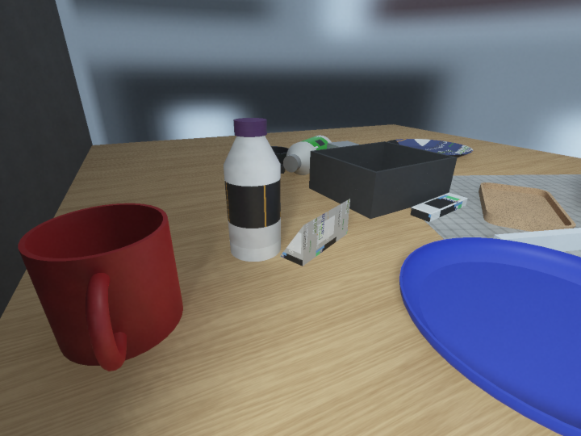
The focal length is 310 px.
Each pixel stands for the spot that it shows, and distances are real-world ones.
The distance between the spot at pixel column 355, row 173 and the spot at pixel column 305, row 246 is 161 mm.
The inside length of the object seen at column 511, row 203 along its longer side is 147 mm.
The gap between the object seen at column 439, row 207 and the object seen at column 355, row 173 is 8 mm.
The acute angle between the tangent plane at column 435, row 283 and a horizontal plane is 0 deg.
